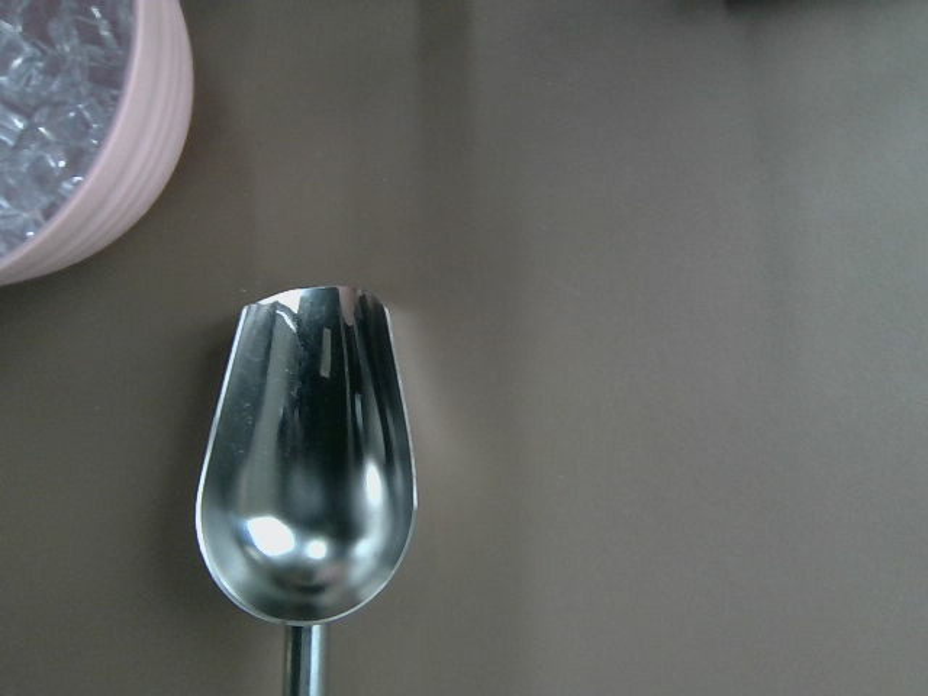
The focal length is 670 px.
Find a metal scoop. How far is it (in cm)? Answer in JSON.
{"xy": [308, 482], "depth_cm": 30.5}
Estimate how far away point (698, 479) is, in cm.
30.0
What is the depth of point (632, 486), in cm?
30.5
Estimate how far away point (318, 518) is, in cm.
30.3
